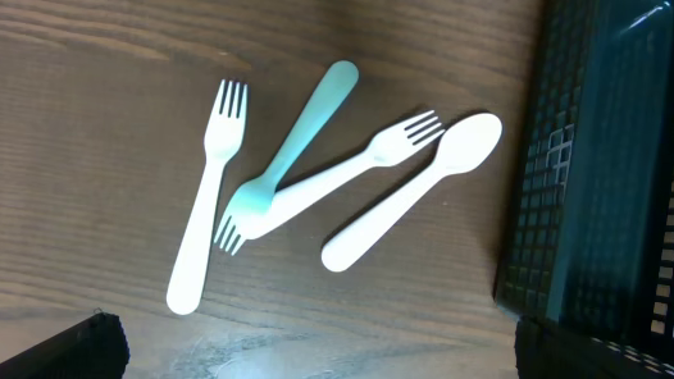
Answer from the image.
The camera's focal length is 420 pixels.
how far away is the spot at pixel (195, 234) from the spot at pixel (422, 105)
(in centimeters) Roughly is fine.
Around 19 centimeters.
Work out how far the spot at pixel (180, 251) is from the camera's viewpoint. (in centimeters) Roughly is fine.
Estimated at 28 centimeters.
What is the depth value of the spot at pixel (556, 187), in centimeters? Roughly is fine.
Close to 25 centimeters.
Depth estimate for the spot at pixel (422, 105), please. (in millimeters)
Looks like 311 millimeters.
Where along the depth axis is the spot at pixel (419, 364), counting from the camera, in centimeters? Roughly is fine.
The depth is 29 centimeters.
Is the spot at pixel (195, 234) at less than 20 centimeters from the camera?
Nope.
